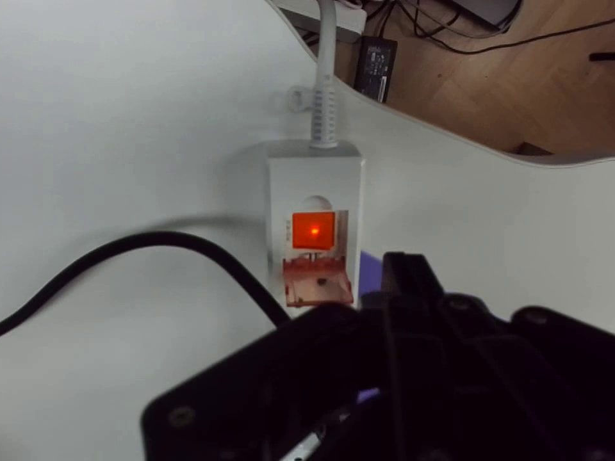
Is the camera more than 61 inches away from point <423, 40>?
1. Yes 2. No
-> 2.
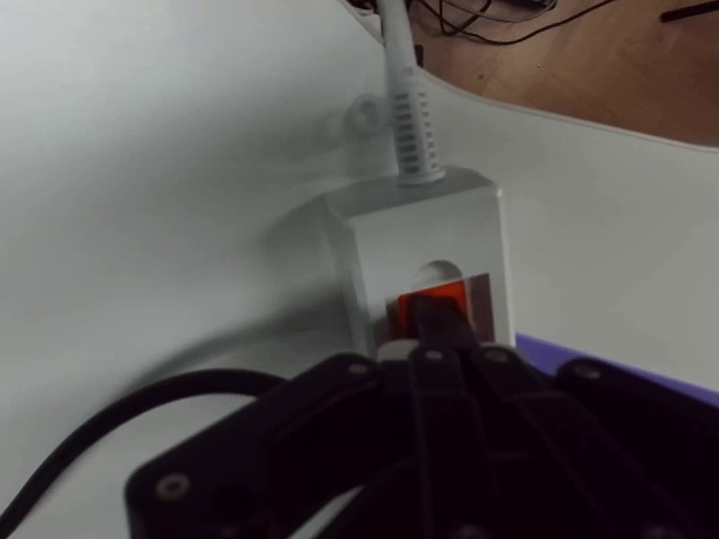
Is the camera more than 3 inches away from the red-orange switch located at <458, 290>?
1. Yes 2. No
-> 1.
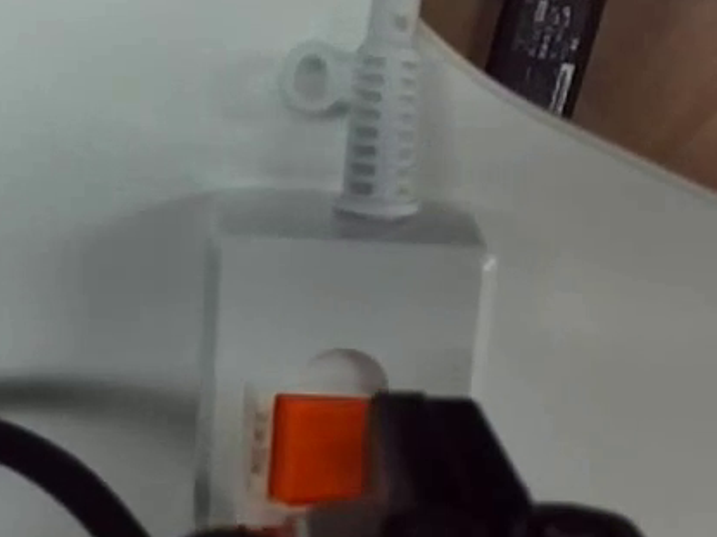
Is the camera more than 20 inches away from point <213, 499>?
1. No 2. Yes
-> 1.
